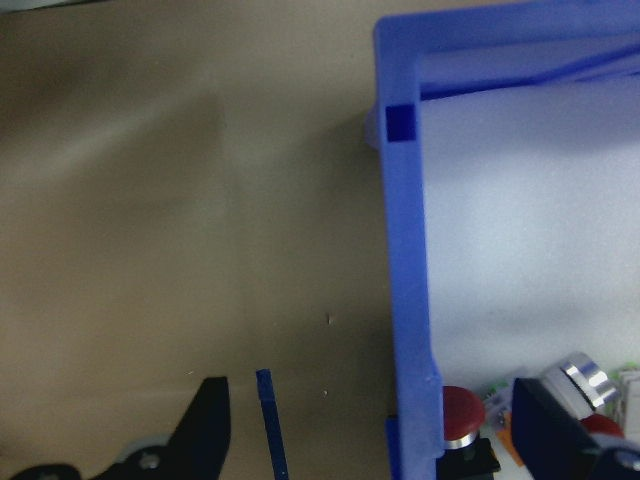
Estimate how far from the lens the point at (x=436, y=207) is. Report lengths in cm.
Its depth is about 25.7 centimeters.
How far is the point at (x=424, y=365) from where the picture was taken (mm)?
149 millimeters from the camera.
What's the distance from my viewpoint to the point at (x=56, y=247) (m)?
Close to 0.297 meters.
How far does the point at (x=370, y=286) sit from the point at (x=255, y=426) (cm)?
That's roughly 12.6 centimeters.
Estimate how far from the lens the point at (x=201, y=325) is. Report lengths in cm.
Estimated at 30.1 centimeters.
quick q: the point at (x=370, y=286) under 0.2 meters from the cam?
No.
